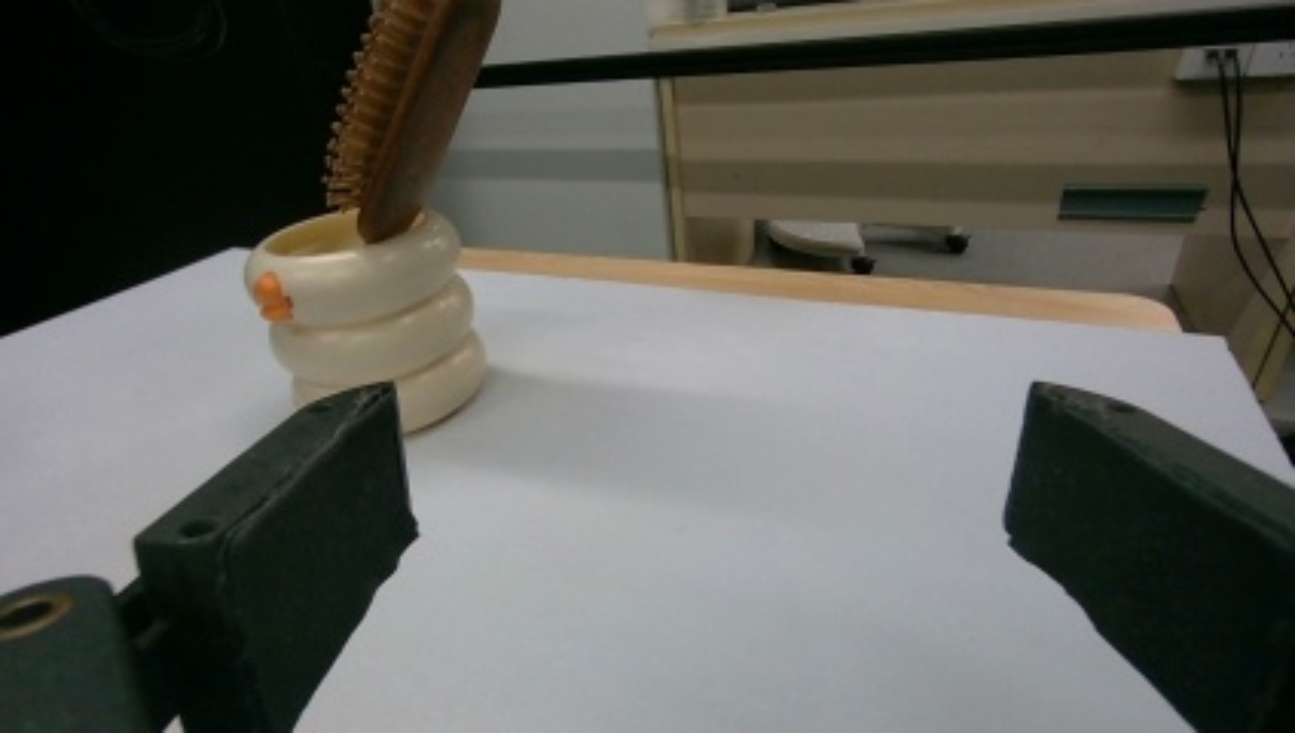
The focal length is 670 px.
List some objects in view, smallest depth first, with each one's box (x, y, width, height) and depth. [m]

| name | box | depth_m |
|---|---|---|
| brown wooden hairbrush | [327, 0, 174, 244] | 0.259 |
| white power outlet | [1173, 46, 82, 36] | 1.048 |
| office chair | [757, 220, 214, 55] | 1.903 |

